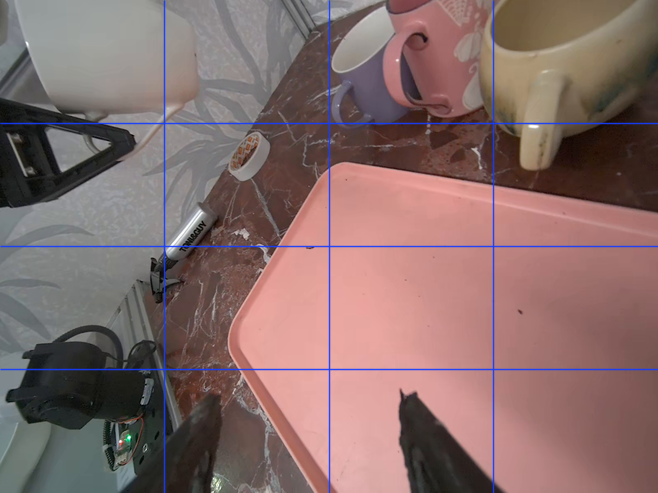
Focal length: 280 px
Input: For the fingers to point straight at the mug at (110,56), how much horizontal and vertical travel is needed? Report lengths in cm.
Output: Left: 13.4 centimeters, up: 11.3 centimeters.
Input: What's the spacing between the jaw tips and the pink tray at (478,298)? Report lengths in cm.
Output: 17.7 centimeters.
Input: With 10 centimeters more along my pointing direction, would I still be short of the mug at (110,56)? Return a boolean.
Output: True
